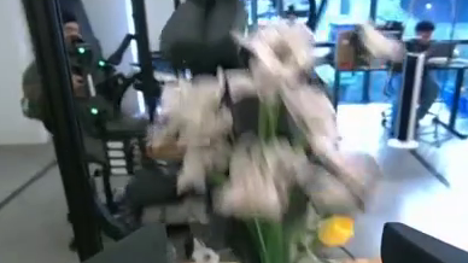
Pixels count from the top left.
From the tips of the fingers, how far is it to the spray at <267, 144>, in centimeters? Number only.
14

